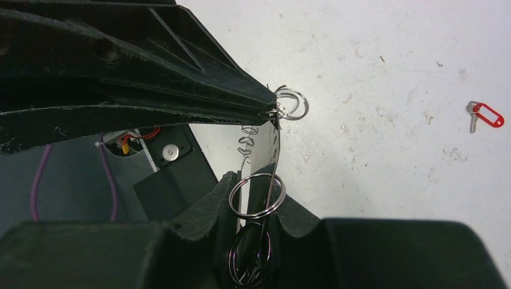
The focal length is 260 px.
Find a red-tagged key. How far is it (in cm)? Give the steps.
Pixel: (492, 117)
Edges: (475, 105), (502, 125)
Span in pixels = sqrt((502 - 475)^2 + (125 - 105)^2) = 34 px
Physical span ≈ 5.1 cm
Depth = focal length * physical span / span in pixels = 260 * 5.1 / 34 = 39.0 cm
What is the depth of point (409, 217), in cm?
40.2
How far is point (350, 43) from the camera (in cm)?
45.5
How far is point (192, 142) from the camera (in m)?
0.45
